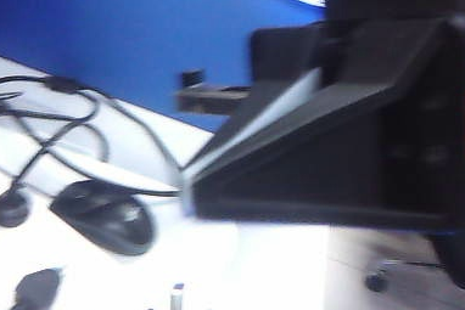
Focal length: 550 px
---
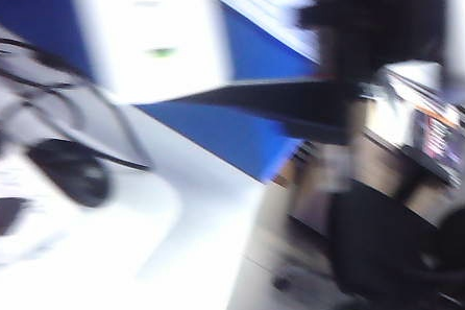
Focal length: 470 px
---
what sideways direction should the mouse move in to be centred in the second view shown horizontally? Right.
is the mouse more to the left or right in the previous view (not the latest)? Left.
